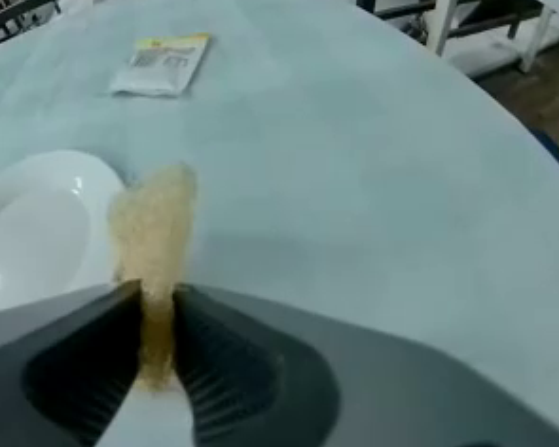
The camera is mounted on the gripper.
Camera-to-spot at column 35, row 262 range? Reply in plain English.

From the viewpoint of this photo, the spot at column 35, row 262 is 14.4 centimetres away.

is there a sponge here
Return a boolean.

true

